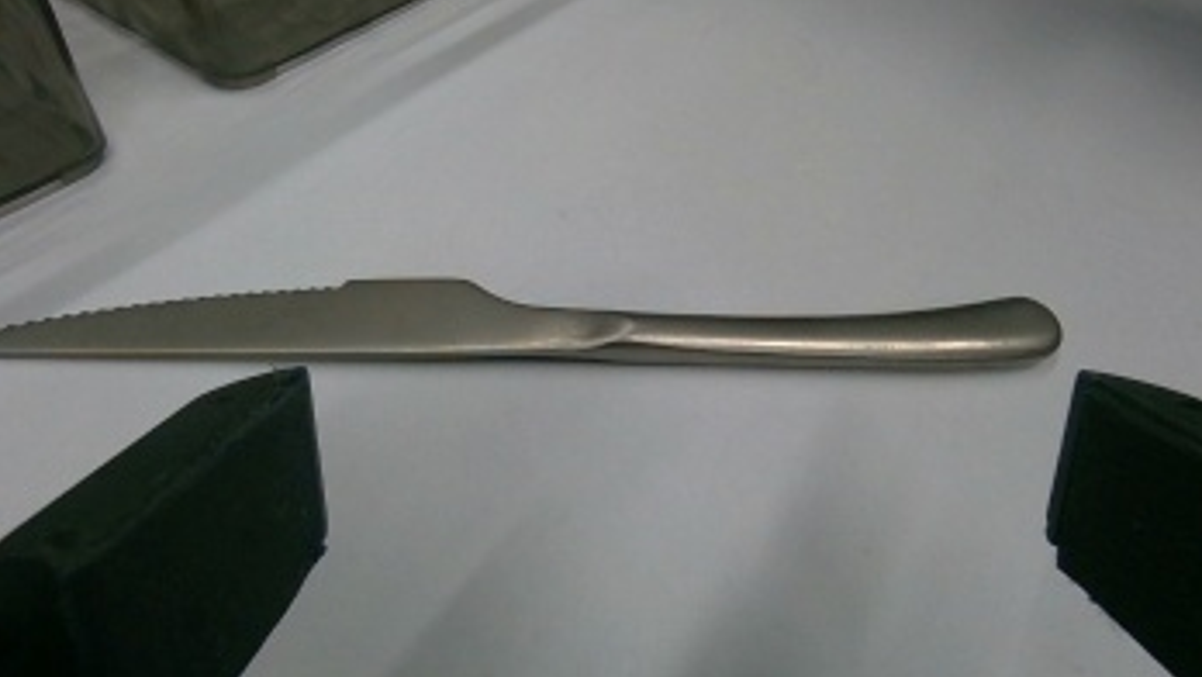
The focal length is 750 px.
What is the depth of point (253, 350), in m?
0.14
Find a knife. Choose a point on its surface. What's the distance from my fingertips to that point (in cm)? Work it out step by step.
Where the fingertips would meet: pixel (682, 395), depth: about 11.4 cm
Knife: pixel (544, 329), depth: about 15.7 cm
Forward = object depth - fingertip depth = 15.7 - 11.4 = 4.3 cm
Right of the fingertips: about -2.5 cm
Down from the fingertips: about -1.1 cm
Distance = sqrt(forward^2 + right^2 + down^2) = sqrt(4.3^2 + (-2.5)^2 + (-1.1)^2) = 5.1 cm
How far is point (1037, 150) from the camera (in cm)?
23.6
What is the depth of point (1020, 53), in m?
0.28
